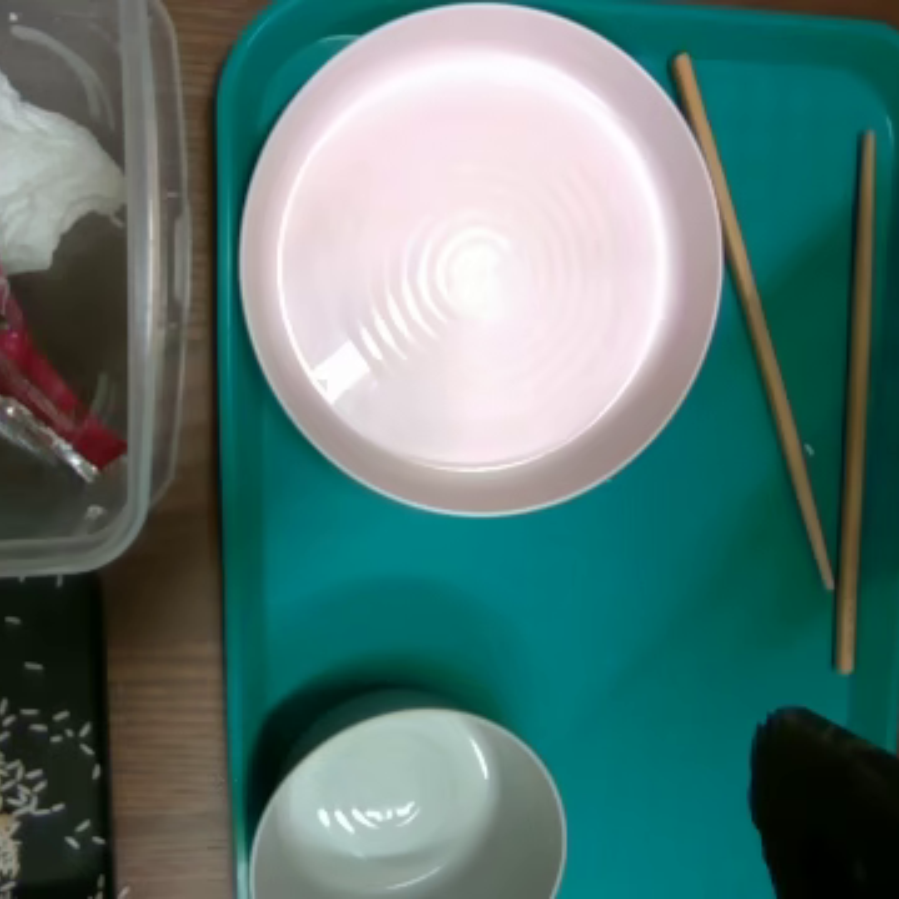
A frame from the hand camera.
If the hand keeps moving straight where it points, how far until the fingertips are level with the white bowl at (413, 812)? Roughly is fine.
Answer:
0.17 m from the fingertips.
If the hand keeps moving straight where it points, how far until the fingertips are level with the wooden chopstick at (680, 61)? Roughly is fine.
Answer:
0.28 m from the fingertips.
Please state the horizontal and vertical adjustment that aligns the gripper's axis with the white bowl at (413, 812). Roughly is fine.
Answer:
The sideways and vertical offset from the gripper's axis to the white bowl at (413, 812) is 0.02 m to the right and 0.22 m down.
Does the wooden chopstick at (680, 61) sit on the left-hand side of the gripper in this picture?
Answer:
No.
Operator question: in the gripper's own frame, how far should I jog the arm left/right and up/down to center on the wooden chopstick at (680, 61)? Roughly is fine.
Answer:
In the end effector's frame, pointing the fingers straight at the wooden chopstick at (680, 61) calls for a shift of 0.12 m to the right and 0.07 m up.
